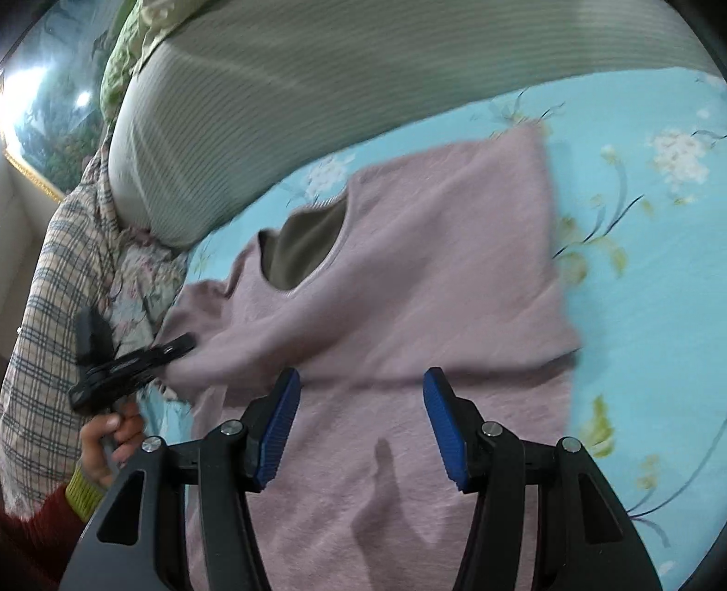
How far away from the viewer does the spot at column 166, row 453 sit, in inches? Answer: about 2.4in
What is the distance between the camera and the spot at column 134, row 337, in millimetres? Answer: about 552mm
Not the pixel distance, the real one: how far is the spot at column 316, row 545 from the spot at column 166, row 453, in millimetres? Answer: about 155mm
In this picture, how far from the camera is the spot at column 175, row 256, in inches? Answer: about 26.4in
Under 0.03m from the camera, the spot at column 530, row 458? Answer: no
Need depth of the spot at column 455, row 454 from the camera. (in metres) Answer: about 0.070m
